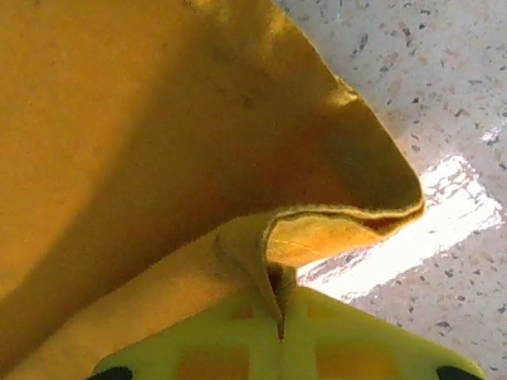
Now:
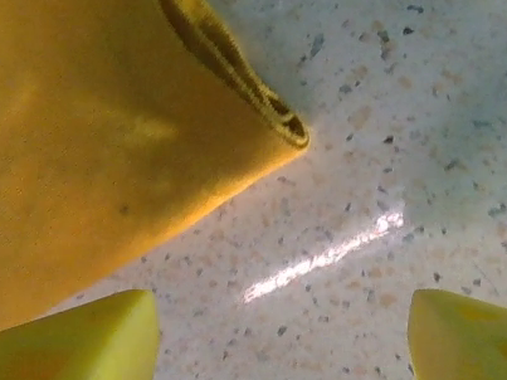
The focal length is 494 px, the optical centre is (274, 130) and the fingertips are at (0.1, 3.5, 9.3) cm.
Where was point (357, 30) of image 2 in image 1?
[389, 29]
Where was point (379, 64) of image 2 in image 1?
[405, 50]
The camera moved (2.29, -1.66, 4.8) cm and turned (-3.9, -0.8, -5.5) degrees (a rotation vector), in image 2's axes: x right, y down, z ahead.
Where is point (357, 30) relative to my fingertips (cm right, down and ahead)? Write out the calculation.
Match in image 1: (389, 29)
Lens distortion: small
Corrected for the turn = (389, 29) rotated by (3.9, 0.8, 5.5) degrees = (409, 5)
Parallax in x = 409 - 357 = 52 px
Pixels from centre = 409 - 274 = 135 px
Depth = (focal length * move right - pixels from centre * move ahead) / parallax = (494 * 2.29 - 135 * 4.8) / 52 = (1131.26 - 648) / 52 = 483.26 / 52 = 9.3 cm
Right of the camera = (x - centre x) * depth / focal length = (357 - 274) * 9.3 / 494 = 1.6 cm
Down from the camera = (y - centre y) * depth / focal length = (30 - 130) * 9.3 / 494 = -1.9 cm
Offset = (right, down, depth) - fingertips = (1.6, -1.9, 9.3) - (0.1, 3.5, 9.3) = (1.5, -5.4, 0.0) cm
Would closing now pinch that exact spot? no
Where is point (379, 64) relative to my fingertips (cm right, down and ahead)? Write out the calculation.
Match in image 1: (405, 50)
Lens distortion: small
Corrected for the turn = (405, 50) rotated by (3.9, 0.8, 5.5) degrees = (423, 28)
Parallax in x = 423 - 379 = 44 px
Pixels from centre = 423 - 274 = 149 px
Depth = (focal length * move right - pixels from centre * move ahead) / parallax = (494 * 2.29 - 149 * 4.8) / 44 = (1131.26 - 715.2) / 44 = 416.06 / 44 = 9.5 cm
Right of the camera = (x - centre x) * depth / focal length = (379 - 274) * 9.5 / 494 = 2.0 cm
Down from the camera = (y - centre y) * depth / focal length = (64 - 130) * 9.5 / 494 = -1.3 cm
Offset = (right, down, depth) - fingertips = (2.0, -1.3, 9.5) - (0.1, 3.5, 9.3) = (1.9, -4.8, 0.2) cm
Would closing now pinch that exact spot? no
